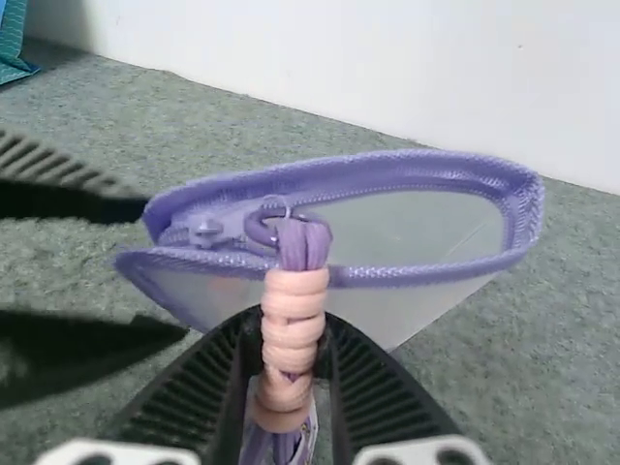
From where this photo was taken, how far away is the point at [236, 42]?
A) 0.11 m B) 0.24 m C) 0.51 m
C

depth from camera for the point at [542, 46]
A) 0.22 m B) 0.42 m
B

Could you check which is nearer to the camera, the point at [542, 29] or the point at [277, 422]?
A) the point at [542, 29] B) the point at [277, 422]
B

Give me the depth of the point at [311, 343].
A) 0.02 m B) 0.23 m C) 0.05 m D) 0.11 m
D

what depth is the point at [595, 196] at
A) 0.48 m B) 0.14 m C) 0.26 m
A

